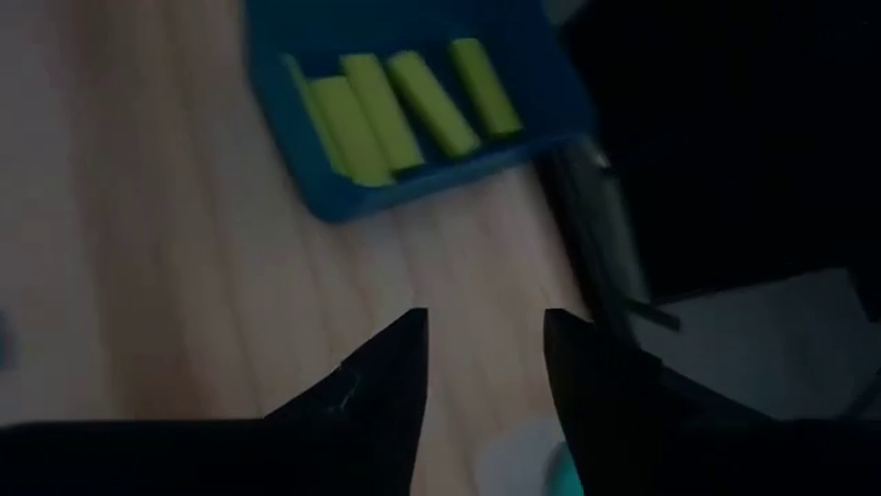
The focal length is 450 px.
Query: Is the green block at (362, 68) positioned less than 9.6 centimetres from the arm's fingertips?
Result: No
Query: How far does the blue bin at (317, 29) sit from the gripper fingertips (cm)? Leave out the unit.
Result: 21.6
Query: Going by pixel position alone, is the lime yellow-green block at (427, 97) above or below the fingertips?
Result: Above
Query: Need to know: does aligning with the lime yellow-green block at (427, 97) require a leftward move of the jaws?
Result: Yes
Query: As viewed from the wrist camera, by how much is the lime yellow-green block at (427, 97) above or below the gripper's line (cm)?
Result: up 4.7
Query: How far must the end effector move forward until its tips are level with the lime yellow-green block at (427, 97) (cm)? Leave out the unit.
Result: 20.7
